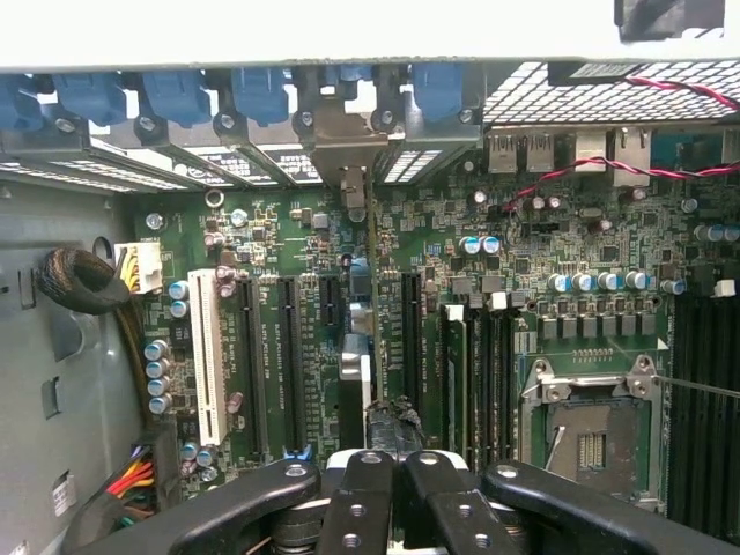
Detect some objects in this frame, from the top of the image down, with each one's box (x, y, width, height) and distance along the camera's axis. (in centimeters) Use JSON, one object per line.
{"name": "blue plastic latch", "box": [412, 62, 50, 61], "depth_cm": 10.4}
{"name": "blue plastic latch", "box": [231, 67, 58, 60], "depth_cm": 10.4}
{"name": "blue plastic latch", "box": [143, 71, 69, 57], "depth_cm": 10.2}
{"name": "blue plastic latch", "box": [52, 73, 74, 53], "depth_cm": 10.3}
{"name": "green circuit board", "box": [134, 168, 606, 341], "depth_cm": 22.2}
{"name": "black cable bundle", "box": [37, 247, 94, 69], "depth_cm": 16.8}
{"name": "white PCI slot", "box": [187, 269, 40, 176], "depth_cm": 21.9}
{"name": "black memory slot", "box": [401, 273, 22, 144], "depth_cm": 22.7}
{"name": "black memory slot", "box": [278, 276, 28, 177], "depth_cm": 22.6}
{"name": "black memory slot", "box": [319, 276, 23, 51], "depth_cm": 22.8}
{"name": "black memory slot", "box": [237, 279, 32, 174], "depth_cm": 23.3}
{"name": "black memory slot", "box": [668, 296, 26, 228], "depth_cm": 24.4}
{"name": "black memory slot", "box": [705, 302, 27, 234], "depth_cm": 24.0}
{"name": "black memory slot", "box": [688, 303, 27, 228], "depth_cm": 23.6}
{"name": "black memory slot", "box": [480, 313, 16, 154], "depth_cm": 23.6}
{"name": "black memory slot", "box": [496, 314, 21, 145], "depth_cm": 23.6}

